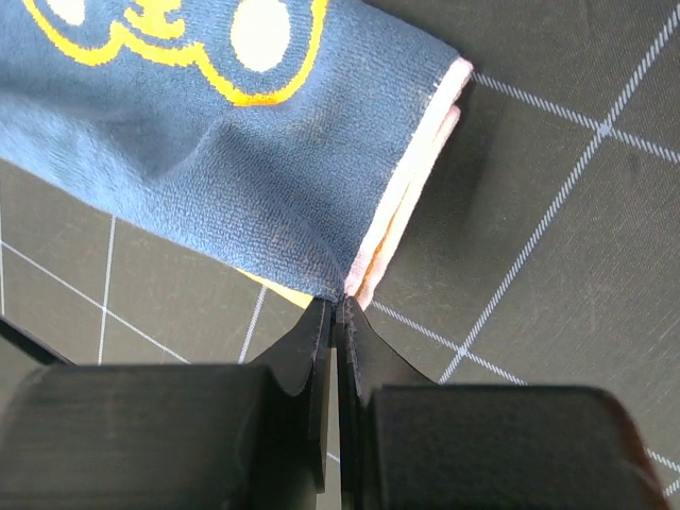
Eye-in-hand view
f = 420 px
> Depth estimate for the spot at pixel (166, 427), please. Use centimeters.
3.1 centimetres
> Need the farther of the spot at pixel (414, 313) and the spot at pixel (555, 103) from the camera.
the spot at pixel (414, 313)
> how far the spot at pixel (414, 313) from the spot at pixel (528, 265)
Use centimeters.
5.6 centimetres
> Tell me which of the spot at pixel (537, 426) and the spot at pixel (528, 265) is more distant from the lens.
the spot at pixel (528, 265)
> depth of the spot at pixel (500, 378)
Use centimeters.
19.2 centimetres
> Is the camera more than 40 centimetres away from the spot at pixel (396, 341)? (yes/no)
no
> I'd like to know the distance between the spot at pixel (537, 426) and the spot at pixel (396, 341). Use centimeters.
17.8 centimetres
